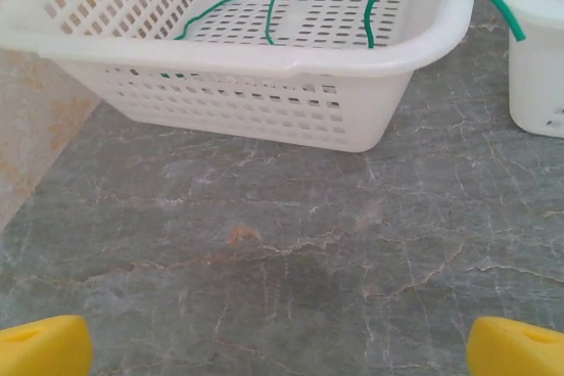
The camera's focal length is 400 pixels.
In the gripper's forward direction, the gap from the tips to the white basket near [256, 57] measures 10 centimetres.
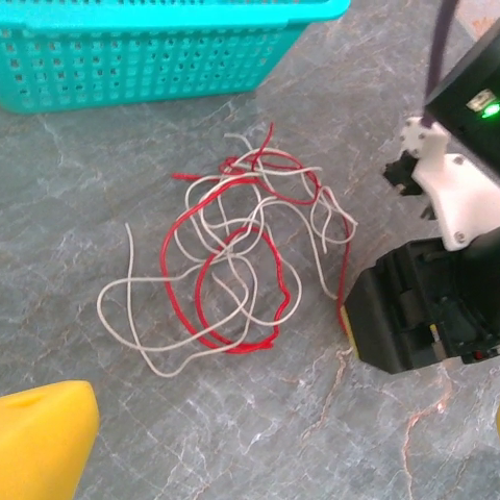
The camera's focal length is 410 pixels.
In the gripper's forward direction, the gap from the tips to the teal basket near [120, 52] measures 20 centimetres.
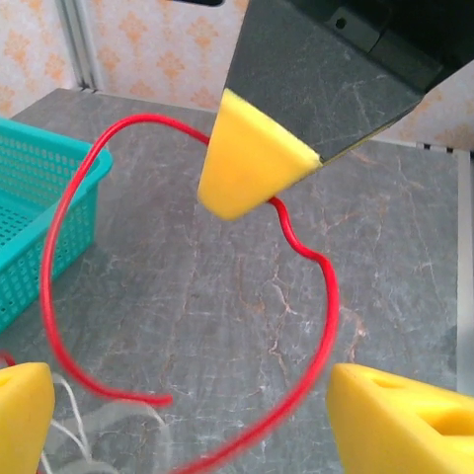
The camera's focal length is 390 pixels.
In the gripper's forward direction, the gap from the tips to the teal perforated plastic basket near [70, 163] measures 34 centimetres.
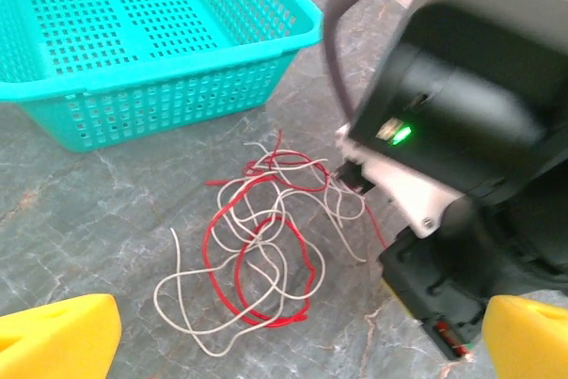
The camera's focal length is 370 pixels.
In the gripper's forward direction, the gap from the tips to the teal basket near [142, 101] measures 21 centimetres.
